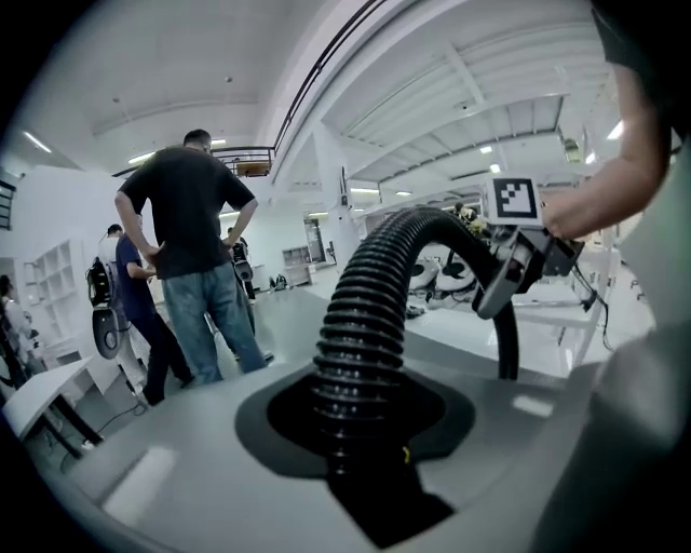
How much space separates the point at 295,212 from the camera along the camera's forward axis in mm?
4991

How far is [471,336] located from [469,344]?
0.426 ft

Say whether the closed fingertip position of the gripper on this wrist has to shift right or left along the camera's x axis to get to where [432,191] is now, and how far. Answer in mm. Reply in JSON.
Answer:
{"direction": "right", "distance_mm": 545}

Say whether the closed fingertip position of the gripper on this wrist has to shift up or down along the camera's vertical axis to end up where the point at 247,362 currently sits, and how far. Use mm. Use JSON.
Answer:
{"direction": "down", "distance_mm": 446}

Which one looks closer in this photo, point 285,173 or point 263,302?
point 285,173

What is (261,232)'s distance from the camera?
435.3cm

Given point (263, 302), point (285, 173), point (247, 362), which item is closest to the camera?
point (247, 362)

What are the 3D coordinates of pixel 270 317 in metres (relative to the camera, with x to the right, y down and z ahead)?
(-1.281, 0.658, 2.404)

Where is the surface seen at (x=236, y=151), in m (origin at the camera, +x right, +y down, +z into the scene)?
(-2.889, -3.160, 3.034)

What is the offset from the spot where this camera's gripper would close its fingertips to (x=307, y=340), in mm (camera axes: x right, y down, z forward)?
(-463, 626, 1493)

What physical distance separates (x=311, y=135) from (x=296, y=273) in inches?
157.83

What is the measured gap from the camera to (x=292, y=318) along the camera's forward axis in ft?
7.354

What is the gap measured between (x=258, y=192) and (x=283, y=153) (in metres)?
1.500

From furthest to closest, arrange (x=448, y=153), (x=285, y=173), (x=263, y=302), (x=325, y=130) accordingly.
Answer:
(x=263, y=302) → (x=285, y=173) → (x=325, y=130) → (x=448, y=153)

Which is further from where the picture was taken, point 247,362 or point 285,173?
point 285,173

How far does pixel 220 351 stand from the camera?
5.017 feet

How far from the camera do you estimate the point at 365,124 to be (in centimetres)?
195.6

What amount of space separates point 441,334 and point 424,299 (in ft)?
1.468

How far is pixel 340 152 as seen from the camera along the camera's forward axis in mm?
1628

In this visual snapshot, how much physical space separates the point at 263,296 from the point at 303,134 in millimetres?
3510

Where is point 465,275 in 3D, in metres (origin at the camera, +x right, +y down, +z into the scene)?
(0.826, 0.001, 1.030)

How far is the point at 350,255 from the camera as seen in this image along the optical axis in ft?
5.956

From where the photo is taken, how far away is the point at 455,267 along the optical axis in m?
1.116

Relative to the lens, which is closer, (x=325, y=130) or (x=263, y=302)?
(x=325, y=130)

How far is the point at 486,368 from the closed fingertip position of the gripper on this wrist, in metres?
1.246

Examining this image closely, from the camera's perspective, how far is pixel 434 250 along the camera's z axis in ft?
3.705

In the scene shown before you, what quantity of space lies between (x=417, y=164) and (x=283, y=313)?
272.2 cm
